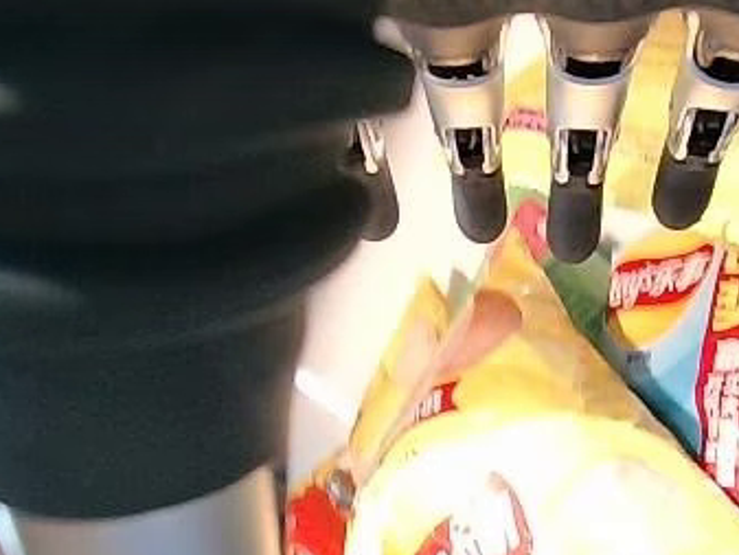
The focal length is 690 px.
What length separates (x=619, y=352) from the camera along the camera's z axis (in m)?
0.295

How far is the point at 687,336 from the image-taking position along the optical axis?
0.908 ft

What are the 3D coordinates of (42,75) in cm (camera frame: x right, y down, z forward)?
(-2.0, -1.2, 4.9)

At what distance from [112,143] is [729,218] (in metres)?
0.195

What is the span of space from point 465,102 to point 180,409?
0.106 metres

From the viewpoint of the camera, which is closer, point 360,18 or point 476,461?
point 360,18

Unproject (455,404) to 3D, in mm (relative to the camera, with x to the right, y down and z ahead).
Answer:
(33, 50, 267)

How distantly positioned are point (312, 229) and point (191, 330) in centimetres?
1.3

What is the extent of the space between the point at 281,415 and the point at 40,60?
0.114 ft

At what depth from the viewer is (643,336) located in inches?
11.47

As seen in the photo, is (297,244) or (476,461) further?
(476,461)

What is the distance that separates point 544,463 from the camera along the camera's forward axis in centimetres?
23.1

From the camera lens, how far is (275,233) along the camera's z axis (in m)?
0.060

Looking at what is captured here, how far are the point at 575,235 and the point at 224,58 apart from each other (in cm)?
13.6

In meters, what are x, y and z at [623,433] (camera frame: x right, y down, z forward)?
(0.094, 0.056, 0.240)

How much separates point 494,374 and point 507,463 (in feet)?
0.157

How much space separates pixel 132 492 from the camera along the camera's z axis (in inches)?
2.46

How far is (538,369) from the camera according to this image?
272mm

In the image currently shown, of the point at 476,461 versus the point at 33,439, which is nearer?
the point at 33,439

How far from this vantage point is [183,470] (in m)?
0.063

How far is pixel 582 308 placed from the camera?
32.1cm
